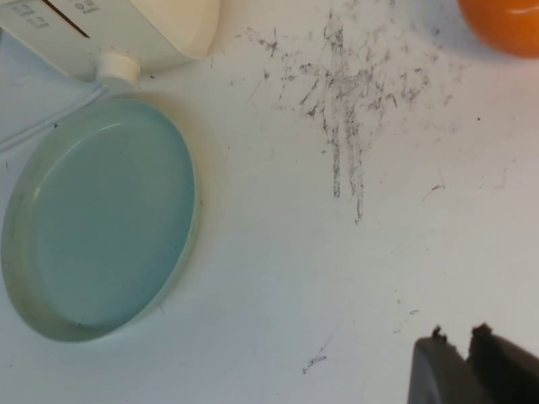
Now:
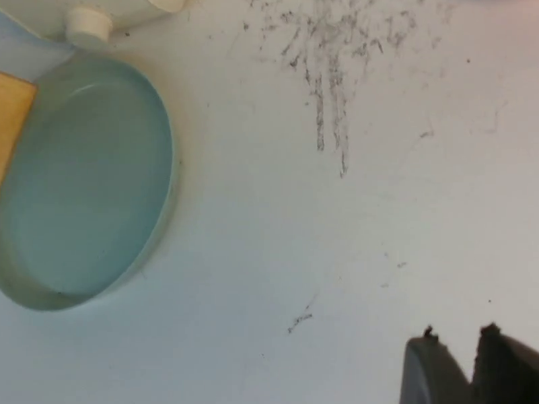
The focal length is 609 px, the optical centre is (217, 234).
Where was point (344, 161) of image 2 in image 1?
[359, 208]
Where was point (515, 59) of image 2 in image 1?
[524, 120]
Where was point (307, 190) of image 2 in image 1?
[322, 235]
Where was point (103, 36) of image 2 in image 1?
[130, 79]
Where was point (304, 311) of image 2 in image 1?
[318, 352]
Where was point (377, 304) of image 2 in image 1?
[388, 348]
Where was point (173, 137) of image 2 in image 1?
[194, 179]
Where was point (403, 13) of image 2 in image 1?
[417, 70]
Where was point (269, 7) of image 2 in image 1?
[289, 58]
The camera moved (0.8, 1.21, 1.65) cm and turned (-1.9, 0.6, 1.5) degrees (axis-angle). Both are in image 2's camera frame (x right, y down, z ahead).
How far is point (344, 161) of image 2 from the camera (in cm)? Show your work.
Same point in image 1: (359, 208)
Lens distortion: small
Corrected for the turn = (359, 208) rotated by (1.9, -0.6, -1.5) degrees = (352, 184)
Disparity in y = 184 - 161 = 23 px
Pixels from centre = 184 - 234 = -50 px
Depth = (focal length * move down - pixels from centre * move ahead) / disparity = (609 * 1.21 - (-50) * 1.65) / 23 = (736.89 - (-82.5)) / 23 = 819.39 / 23 = 35.6 cm
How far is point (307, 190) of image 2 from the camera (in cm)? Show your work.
Same point in image 1: (322, 235)
Lens distortion: small
Corrected for the turn = (322, 235) rotated by (1.9, -0.6, -1.5) degrees = (315, 212)
Disparity in y = 212 - 190 = 22 px
Pixels from centre = 212 - 234 = -22 px
Depth = (focal length * move down - pixels from centre * move ahead) / disparity = (609 * 1.21 - (-22) * 1.65) / 22 = (736.89 - (-36.3)) / 22 = 773.19 / 22 = 35.1 cm
